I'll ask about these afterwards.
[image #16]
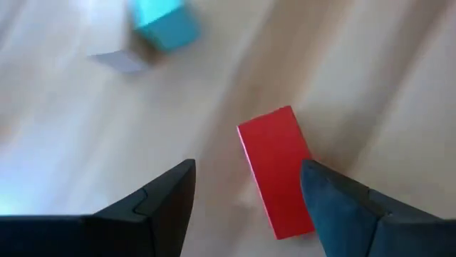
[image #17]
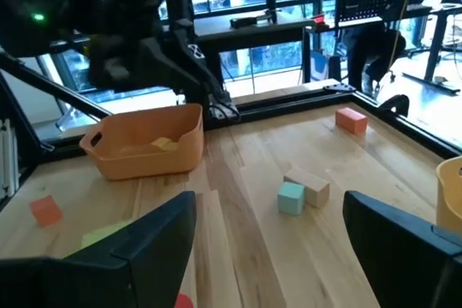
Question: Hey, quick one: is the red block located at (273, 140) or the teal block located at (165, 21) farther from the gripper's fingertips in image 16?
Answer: The teal block

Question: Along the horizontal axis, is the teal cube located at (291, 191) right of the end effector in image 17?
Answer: Yep

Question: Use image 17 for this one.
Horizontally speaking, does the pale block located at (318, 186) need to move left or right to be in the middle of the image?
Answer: Left

